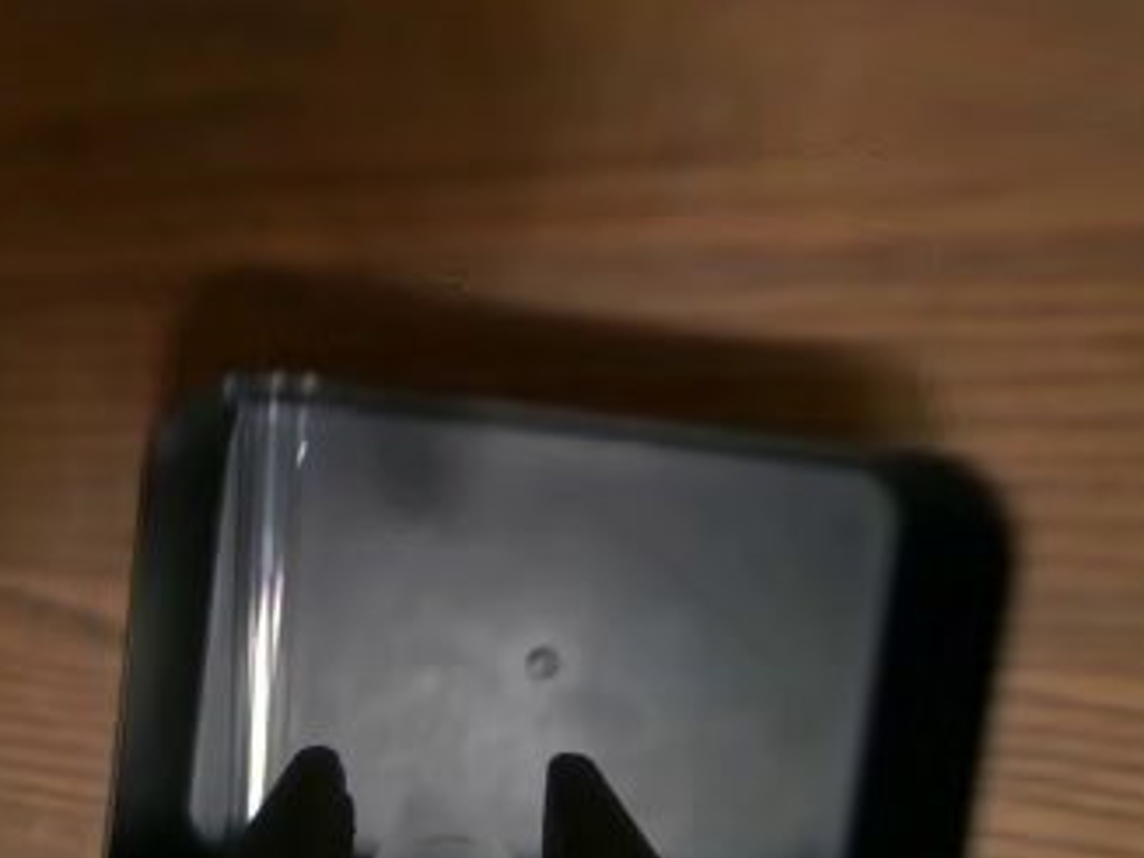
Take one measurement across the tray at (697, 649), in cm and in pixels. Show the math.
Real span ≈ 19.0 cm
Edge pixels: (126, 655), (982, 747)
Span in the image = √((982 - 126)² + (747 - 655)²) = 861 px
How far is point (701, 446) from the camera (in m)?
0.276
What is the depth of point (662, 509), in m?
0.277
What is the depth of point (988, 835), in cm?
28.7
